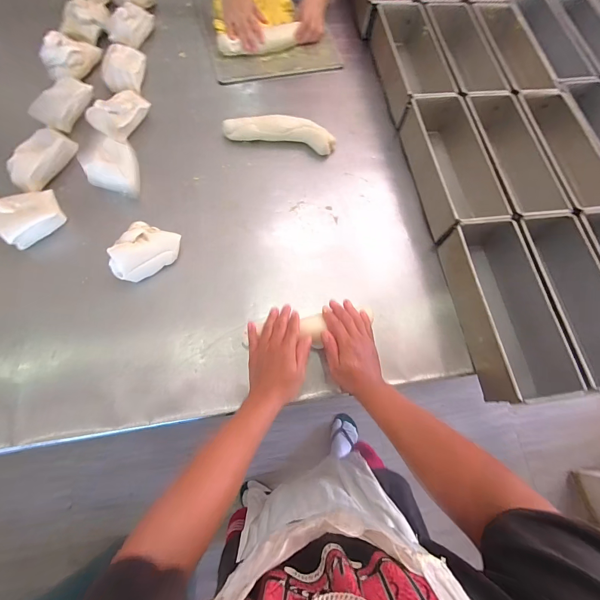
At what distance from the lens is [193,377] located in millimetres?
529

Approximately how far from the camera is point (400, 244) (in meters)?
0.64

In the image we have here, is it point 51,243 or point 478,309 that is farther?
point 51,243

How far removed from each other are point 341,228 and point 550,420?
1.52m

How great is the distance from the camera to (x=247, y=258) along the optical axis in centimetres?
60.8

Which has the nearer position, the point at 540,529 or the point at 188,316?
the point at 540,529

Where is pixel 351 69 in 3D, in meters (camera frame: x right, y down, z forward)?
(0.140, -0.622, 0.831)

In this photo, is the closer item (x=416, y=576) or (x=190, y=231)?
(x=416, y=576)

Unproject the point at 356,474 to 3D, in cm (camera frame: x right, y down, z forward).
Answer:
(11.1, 34.1, 60.2)

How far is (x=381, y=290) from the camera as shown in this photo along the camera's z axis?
604 millimetres

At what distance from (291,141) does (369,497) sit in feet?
2.43

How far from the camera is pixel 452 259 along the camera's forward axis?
59.4 centimetres

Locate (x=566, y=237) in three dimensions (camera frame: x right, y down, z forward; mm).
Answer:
(535, -125, 617)

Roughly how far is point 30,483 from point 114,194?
1289mm

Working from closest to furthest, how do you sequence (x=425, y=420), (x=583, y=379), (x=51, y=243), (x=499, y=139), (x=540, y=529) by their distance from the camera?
(x=540, y=529)
(x=425, y=420)
(x=583, y=379)
(x=51, y=243)
(x=499, y=139)

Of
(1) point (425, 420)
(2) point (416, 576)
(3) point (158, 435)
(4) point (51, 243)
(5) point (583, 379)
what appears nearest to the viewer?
(2) point (416, 576)

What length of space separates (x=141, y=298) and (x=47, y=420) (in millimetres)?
241

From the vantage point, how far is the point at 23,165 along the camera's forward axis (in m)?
0.61

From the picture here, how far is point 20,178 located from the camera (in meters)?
0.60

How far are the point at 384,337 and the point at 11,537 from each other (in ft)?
5.59

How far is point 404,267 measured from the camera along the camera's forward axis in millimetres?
622

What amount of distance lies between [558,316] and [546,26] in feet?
2.94

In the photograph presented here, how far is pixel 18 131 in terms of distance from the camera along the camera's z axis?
0.94 m
